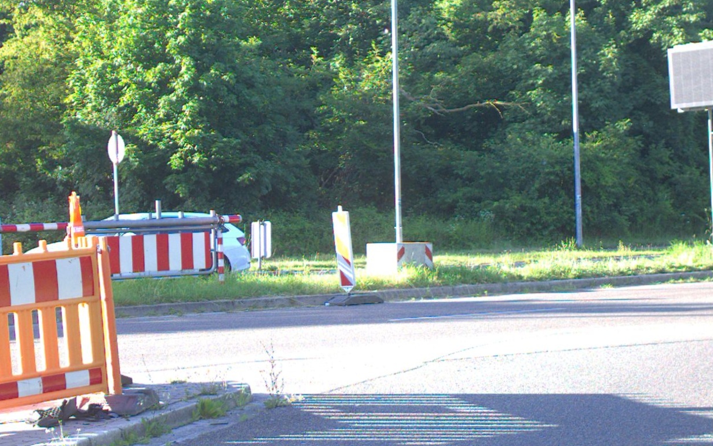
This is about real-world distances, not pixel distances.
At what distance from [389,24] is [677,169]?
35.7ft

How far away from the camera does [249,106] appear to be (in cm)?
5571

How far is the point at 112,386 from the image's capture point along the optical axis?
1252cm

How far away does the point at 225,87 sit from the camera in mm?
55063

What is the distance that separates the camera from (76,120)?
197ft

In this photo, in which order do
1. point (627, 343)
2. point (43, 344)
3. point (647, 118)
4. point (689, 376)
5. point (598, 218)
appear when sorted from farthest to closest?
point (647, 118)
point (598, 218)
point (43, 344)
point (627, 343)
point (689, 376)

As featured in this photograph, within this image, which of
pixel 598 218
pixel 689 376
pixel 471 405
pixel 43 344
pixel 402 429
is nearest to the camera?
pixel 402 429

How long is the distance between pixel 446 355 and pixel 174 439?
6431 mm

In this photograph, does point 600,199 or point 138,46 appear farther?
point 600,199

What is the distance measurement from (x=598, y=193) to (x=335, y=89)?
502 inches

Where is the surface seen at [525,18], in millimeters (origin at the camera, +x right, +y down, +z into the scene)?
(5527, -6653, 65243)

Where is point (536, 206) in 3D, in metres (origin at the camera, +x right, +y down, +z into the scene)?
(5.36, -0.49, 59.56)

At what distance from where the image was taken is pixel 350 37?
68.0m

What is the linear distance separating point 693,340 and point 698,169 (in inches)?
1841

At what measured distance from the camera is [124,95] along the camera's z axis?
56.5m

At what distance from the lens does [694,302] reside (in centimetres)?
2654

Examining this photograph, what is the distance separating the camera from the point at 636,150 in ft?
201

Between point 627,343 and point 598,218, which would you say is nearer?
point 627,343

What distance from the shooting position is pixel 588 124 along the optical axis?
62.9 metres

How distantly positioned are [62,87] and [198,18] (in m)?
8.65

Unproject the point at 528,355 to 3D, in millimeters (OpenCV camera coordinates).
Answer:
(1562, 1199, 18081)

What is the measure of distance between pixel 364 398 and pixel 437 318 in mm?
9719

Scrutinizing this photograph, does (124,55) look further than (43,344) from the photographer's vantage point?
Yes
